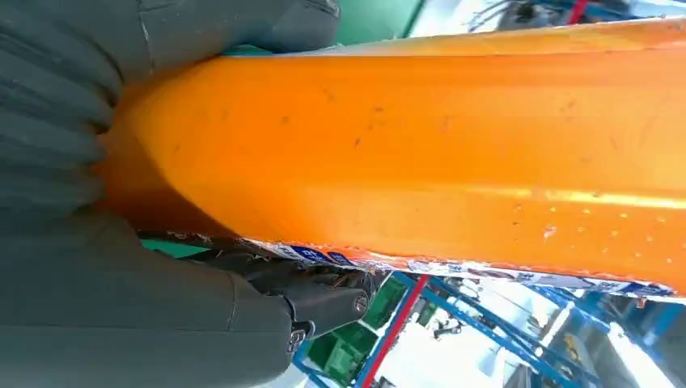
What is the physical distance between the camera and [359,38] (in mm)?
545

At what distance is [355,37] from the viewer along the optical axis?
532 mm
